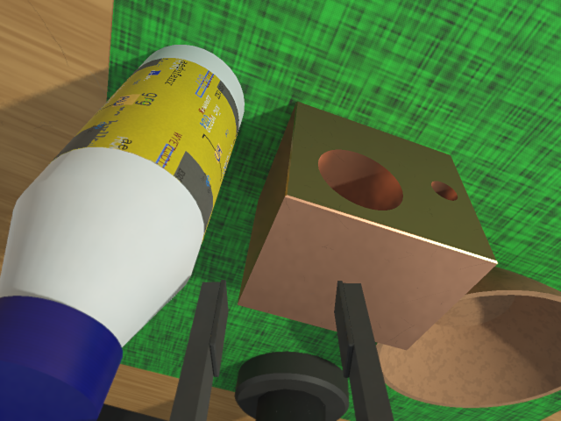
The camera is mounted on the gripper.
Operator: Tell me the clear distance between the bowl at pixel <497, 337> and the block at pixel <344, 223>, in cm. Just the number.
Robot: 1
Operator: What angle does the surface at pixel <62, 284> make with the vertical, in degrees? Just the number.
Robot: 22
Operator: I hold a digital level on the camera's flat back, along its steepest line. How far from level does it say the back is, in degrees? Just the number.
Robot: 41
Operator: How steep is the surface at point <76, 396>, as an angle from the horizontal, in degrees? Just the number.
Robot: 1
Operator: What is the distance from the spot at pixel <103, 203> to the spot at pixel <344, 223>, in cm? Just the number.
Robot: 7
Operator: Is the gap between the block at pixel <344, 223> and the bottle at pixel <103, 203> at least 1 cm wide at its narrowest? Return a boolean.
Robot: True
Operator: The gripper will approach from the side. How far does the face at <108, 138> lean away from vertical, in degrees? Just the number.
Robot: 0
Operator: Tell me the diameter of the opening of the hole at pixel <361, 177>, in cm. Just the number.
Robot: 3
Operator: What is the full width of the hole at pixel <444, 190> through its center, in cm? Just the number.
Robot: 1
